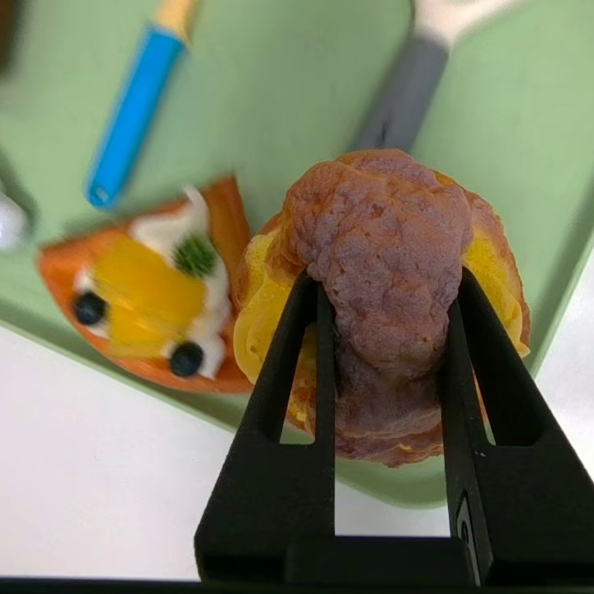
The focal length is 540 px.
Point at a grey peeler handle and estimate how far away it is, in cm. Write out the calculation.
Pixel: (392, 124)
Opposite edges: (382, 88), (426, 112)
Apparent size = √((426 − 382)² + (112 − 88)²) = 50 px
Real size ≈ 2.0 cm
Depth = focal length × real size ÷ apparent size = 540 × 2.0 ÷ 50 = 21.6 cm
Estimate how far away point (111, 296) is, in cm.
17.9
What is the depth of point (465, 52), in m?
0.216
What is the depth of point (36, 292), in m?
0.242
